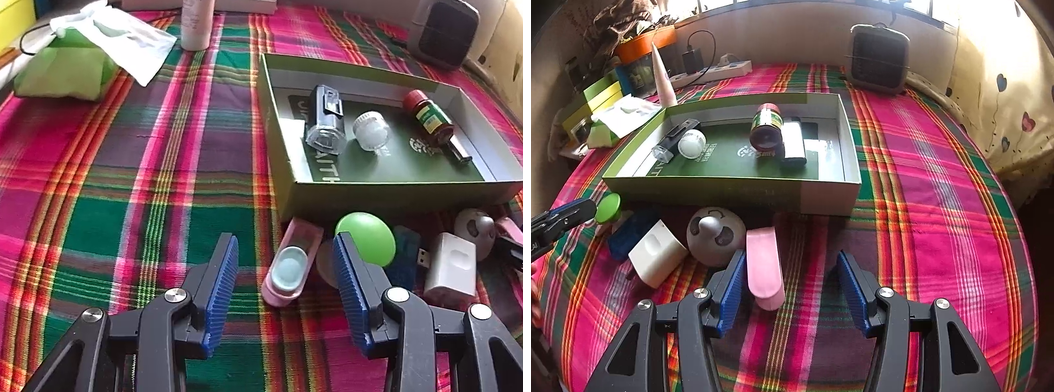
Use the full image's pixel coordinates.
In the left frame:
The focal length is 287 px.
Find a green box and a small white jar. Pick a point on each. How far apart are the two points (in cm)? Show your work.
Green box: pixel (378, 197), depth ~ 15.9 cm
Small white jar: pixel (371, 131), depth ~ 20.9 cm
Gap in the image plane ~ 4.6 cm
Depth gap = 20.9 - 15.9 = 5.0 cm
Straight-line distance = sqrt(gap in the image plane**2 + depth gap**2) = sqrt(4.6**2 + 5.0**2) = 6.8 cm
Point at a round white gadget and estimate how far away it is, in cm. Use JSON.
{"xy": [475, 231], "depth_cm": 16.7}
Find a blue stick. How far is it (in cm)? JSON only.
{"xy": [406, 260], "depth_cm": 14.7}
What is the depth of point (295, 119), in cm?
23.2
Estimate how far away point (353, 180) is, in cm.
19.7
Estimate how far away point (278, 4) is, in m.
0.476
